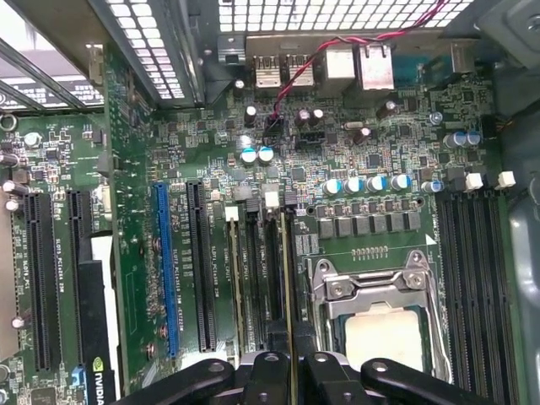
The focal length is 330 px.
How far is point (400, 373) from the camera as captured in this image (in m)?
0.10

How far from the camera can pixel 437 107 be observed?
0.20 meters

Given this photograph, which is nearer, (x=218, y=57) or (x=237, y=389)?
(x=237, y=389)

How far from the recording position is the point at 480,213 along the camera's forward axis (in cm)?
19.8

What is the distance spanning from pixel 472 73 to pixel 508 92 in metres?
0.02

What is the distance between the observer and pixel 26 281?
0.568ft

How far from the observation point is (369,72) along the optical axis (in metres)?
0.17

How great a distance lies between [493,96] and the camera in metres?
0.21

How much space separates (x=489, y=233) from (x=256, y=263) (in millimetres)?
141

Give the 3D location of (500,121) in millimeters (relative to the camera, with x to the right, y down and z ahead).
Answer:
(137, -50, 195)

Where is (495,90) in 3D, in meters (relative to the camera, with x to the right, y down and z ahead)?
(0.140, -0.072, 0.204)

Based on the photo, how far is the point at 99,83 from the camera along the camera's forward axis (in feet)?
0.38

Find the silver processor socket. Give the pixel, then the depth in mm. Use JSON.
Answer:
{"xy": [380, 305], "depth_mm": 187}

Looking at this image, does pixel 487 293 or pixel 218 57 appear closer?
pixel 218 57

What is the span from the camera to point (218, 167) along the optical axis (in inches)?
7.36

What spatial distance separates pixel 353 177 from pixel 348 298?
67 millimetres

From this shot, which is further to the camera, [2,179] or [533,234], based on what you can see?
[533,234]

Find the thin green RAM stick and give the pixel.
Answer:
[287,279]

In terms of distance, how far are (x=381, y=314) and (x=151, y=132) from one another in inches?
6.32
